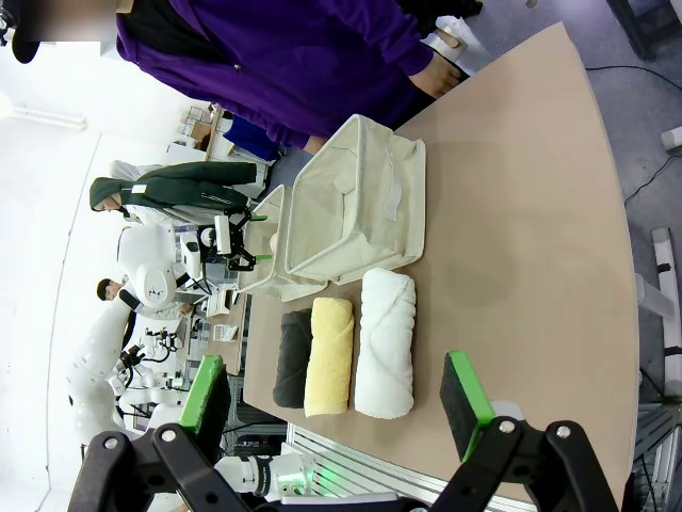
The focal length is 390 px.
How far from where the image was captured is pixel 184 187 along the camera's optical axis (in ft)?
6.858

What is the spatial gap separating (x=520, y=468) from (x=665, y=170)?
1291 millimetres

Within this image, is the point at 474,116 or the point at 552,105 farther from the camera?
the point at 474,116

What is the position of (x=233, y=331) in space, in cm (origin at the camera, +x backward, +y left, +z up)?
(-218.4, 63.4, -39.6)

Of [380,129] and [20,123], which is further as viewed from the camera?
[20,123]

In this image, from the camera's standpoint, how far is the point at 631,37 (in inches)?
34.02

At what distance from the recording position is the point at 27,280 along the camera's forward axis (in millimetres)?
3969

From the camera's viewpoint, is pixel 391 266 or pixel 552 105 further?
pixel 391 266

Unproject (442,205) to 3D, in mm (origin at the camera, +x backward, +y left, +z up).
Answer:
(-569, -153, 88)

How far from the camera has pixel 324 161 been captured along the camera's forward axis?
751 millimetres

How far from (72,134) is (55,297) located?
8.074 feet

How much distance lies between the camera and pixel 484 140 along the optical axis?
1.690ft

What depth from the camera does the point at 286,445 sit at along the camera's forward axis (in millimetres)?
1200

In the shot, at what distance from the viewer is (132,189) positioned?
206.8 centimetres

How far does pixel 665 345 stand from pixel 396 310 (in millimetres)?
910

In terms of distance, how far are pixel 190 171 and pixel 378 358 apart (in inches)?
76.27

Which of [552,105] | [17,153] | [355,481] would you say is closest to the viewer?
[552,105]

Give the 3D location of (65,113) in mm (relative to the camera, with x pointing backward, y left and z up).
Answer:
(-4204, 3942, 2137)

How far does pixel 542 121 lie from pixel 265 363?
940 millimetres

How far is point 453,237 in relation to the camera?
0.539 m

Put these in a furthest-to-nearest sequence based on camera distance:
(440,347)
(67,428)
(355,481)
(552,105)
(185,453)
(67,428), (355,481), (440,347), (552,105), (185,453)

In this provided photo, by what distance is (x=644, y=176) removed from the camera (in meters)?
0.950

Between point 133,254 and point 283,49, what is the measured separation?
515mm
